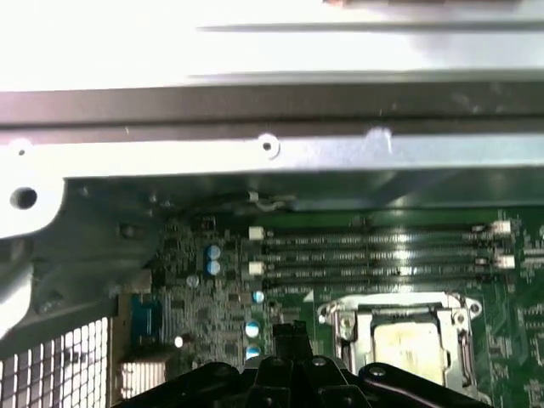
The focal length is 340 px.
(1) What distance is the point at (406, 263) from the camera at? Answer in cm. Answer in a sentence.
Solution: I'd estimate 21.1 cm.
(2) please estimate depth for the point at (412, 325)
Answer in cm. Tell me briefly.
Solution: Close to 20.0 cm.
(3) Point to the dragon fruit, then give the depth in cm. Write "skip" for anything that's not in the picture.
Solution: skip
